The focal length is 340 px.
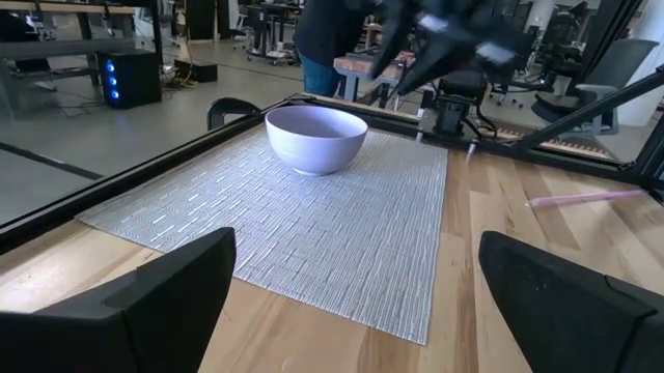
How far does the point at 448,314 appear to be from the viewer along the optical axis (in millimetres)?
295

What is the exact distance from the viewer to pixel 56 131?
2.557m

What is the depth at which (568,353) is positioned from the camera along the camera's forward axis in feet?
0.240

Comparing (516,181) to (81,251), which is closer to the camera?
(81,251)

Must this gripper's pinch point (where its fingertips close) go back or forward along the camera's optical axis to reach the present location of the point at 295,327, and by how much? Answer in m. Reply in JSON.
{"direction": "forward", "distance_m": 0.155}

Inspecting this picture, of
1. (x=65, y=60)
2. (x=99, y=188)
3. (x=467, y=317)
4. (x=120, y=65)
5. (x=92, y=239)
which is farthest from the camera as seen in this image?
(x=65, y=60)

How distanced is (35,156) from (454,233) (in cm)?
275.7

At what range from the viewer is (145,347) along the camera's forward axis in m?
0.063

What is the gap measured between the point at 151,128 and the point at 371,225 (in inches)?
114.34

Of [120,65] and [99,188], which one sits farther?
[120,65]

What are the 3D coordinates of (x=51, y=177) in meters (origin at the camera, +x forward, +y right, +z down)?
(1.991, -1.695, -0.072)

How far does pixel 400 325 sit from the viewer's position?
0.915 feet

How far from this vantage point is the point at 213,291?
9.0 centimetres

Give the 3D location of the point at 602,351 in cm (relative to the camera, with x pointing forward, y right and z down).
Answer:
(6.5, 5.3, 3.2)

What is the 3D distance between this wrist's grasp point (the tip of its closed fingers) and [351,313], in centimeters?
19.5

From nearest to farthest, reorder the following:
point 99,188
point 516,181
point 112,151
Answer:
1. point 99,188
2. point 516,181
3. point 112,151

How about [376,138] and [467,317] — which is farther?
[376,138]

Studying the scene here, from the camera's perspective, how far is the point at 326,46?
167.0 cm

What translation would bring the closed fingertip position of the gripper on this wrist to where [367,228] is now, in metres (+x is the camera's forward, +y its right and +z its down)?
(0.289, 0.030, 0.027)

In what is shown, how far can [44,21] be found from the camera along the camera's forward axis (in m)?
2.831

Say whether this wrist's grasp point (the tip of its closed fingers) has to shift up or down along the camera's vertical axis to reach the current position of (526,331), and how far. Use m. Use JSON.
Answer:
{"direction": "down", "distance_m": 0.018}

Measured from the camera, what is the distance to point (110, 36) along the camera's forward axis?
3413 millimetres

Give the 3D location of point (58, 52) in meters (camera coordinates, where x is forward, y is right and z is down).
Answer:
(2.890, -2.396, -1.196)

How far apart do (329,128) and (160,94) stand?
136.92 inches

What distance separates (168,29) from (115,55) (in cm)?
175.1

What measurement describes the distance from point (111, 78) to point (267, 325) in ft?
11.640

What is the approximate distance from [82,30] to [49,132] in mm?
1331
